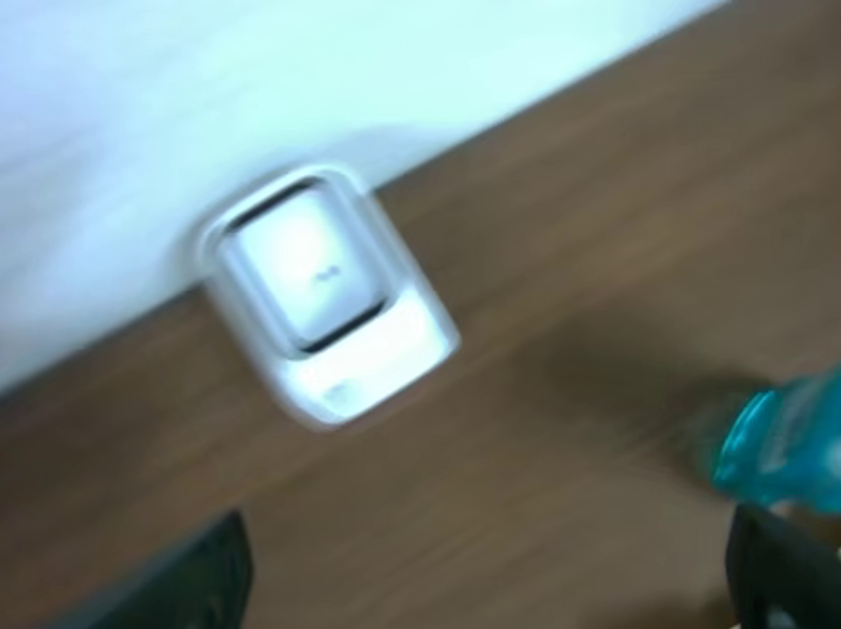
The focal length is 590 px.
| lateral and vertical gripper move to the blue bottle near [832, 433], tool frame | right by 126 millimeters and down by 58 millimeters |
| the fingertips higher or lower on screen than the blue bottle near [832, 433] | lower |
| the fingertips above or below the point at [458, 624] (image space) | above |
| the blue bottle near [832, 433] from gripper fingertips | 176 millimeters |
